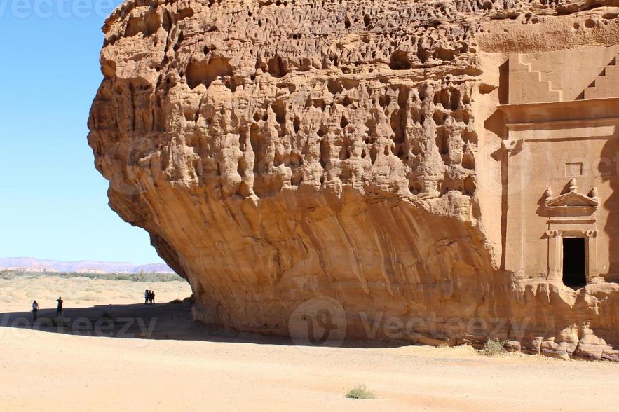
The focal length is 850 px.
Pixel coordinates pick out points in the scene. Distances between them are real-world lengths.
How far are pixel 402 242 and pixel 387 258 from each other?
707 millimetres

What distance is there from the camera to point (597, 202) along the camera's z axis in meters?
20.4

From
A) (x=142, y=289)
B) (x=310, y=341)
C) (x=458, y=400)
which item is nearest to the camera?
(x=458, y=400)

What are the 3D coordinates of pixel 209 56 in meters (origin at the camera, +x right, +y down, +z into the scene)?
(-2.93, -4.42, 25.24)

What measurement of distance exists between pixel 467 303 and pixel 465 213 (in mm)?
2479

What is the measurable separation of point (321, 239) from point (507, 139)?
587 cm

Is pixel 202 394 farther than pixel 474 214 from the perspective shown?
No

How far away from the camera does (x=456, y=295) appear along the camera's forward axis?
71.7 ft

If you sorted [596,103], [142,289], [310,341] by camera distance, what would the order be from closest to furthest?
[596,103], [310,341], [142,289]

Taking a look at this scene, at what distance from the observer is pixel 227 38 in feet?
82.7

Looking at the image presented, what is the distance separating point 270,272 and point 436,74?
25.2 ft

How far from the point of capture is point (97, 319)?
34.2 meters

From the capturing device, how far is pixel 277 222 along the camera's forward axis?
24.3 meters

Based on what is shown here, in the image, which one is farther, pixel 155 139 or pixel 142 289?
pixel 142 289

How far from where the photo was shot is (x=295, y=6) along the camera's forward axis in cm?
2509

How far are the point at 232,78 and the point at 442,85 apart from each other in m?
6.48

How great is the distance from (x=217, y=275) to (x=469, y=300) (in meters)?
8.74

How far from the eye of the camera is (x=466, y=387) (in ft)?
54.8

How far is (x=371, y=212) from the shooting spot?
2243 centimetres

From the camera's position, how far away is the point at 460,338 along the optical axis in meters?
21.6

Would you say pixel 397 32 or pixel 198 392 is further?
pixel 397 32

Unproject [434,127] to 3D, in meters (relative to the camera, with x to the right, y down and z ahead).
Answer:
(3.21, -2.03, 21.67)

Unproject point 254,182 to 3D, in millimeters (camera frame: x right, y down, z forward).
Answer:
(-1546, -663, 23991)
